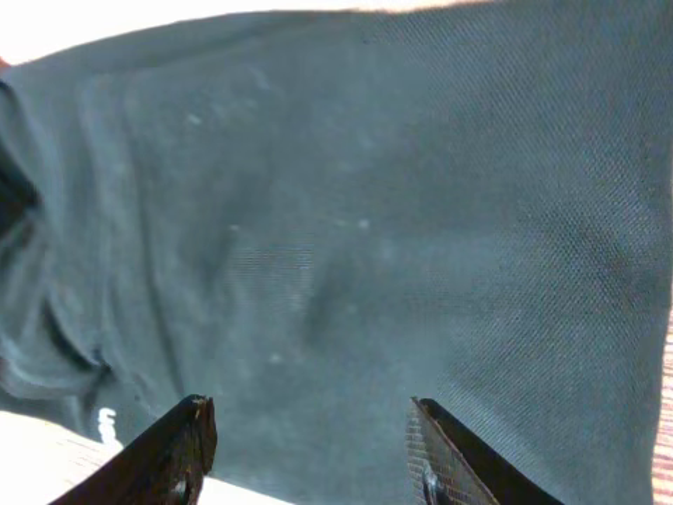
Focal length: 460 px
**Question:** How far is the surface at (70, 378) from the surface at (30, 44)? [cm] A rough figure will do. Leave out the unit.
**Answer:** 16

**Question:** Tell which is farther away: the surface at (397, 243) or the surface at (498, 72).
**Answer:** surface at (397, 243)

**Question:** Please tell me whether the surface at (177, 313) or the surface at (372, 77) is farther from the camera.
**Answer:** surface at (177, 313)

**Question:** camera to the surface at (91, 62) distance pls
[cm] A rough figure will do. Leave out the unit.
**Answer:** 19

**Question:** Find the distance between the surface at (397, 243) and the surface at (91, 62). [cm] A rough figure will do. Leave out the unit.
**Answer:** 15

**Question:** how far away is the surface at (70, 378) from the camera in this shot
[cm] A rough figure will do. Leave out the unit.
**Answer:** 22

